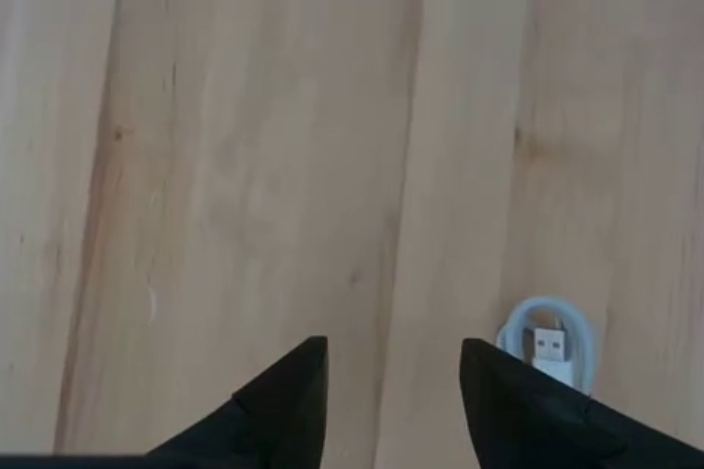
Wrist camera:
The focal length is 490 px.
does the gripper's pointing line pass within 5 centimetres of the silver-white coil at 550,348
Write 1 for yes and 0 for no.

0

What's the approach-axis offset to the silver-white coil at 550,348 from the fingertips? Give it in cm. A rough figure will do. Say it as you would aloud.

eight centimetres

